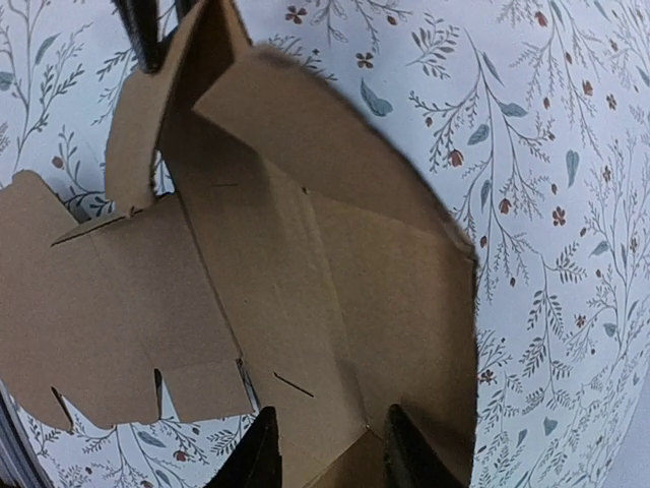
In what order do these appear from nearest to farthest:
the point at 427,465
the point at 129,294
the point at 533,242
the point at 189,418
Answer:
the point at 427,465
the point at 129,294
the point at 189,418
the point at 533,242

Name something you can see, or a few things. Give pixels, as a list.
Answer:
- paper box (254,234)

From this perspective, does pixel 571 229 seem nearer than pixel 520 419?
Yes

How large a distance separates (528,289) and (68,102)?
1.194 ft

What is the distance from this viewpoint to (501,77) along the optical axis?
0.216 meters

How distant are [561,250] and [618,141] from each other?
0.441ft

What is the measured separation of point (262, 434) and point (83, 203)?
0.193 meters

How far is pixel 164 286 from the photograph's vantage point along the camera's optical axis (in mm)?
190

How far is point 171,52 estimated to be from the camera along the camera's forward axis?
85 mm

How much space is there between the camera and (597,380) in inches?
10.93

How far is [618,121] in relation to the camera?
0.786ft

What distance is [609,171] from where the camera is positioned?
243 mm

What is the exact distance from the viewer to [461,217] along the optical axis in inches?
8.81

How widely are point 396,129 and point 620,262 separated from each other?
0.884 ft

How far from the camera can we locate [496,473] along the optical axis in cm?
27.0

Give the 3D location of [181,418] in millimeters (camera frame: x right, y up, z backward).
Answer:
(-104, -126, -211)

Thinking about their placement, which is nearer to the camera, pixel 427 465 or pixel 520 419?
pixel 427 465

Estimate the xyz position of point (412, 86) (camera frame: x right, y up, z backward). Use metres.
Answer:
(0.056, 0.102, -0.207)
